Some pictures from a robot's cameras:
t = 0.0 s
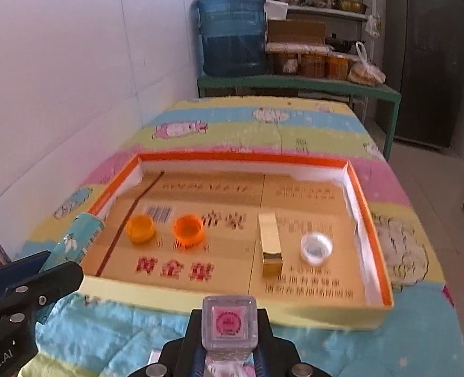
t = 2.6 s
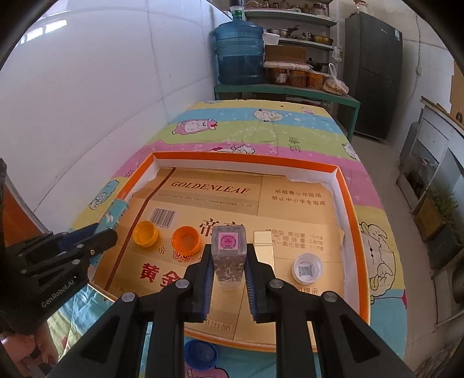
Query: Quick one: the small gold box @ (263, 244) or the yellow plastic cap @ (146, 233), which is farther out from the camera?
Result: the yellow plastic cap
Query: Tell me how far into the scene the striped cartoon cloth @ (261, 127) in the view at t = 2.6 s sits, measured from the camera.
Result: about 39.1 centimetres
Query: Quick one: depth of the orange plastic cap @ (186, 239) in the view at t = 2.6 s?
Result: about 18.3 centimetres
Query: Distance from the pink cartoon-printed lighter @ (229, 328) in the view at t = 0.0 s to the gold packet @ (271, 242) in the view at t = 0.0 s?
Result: about 15.3 centimetres
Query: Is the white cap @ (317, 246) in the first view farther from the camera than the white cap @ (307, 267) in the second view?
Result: yes
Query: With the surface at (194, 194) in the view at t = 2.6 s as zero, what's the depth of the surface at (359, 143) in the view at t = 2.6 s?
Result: about 114.3 centimetres
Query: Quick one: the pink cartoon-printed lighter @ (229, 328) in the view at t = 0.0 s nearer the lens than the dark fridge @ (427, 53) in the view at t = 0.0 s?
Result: yes
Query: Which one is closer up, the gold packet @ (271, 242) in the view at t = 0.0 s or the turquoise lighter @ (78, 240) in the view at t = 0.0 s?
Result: the turquoise lighter
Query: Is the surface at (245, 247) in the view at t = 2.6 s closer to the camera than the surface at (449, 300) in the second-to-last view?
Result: yes
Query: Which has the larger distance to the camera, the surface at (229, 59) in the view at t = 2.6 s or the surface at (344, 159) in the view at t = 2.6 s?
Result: the surface at (229, 59) in the view at t = 2.6 s
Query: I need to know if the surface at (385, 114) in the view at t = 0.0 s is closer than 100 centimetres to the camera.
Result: no
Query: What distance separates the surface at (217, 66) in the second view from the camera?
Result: about 78.0 centimetres
